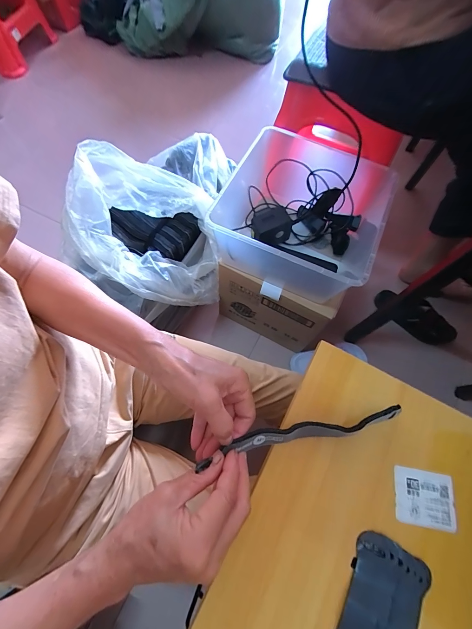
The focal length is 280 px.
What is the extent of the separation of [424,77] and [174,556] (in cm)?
74.7

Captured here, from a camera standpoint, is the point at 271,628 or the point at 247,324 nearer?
the point at 271,628

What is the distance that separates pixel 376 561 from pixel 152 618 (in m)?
0.629

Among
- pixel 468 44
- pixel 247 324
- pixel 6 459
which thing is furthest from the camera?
pixel 247 324

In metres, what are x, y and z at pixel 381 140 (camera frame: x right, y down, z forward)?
(0.348, -0.417, 0.664)

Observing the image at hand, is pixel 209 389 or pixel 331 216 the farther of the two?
pixel 331 216

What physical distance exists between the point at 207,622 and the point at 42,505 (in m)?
0.195

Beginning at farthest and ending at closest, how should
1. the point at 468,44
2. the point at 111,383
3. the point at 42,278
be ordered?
the point at 468,44 → the point at 111,383 → the point at 42,278

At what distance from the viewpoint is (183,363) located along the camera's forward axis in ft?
0.797

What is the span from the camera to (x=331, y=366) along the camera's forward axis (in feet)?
1.052

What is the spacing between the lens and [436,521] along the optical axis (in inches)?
10.63

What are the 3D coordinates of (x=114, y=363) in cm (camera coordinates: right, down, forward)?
(-17.4, 7.0, 39.7)

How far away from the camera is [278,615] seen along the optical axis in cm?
23.9

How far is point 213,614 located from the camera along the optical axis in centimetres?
23.4

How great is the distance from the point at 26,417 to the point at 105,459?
132 mm

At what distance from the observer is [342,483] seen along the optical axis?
28.0 cm

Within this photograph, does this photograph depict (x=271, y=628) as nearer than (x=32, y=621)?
No

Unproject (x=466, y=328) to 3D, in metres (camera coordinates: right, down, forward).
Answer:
(0.768, 0.047, 0.925)

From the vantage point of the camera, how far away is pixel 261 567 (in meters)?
0.252

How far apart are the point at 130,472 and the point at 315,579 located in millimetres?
255

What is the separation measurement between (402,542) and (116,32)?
7.468 ft

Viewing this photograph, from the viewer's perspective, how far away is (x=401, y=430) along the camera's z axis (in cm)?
29.6

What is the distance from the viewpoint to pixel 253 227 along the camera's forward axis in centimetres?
59.5
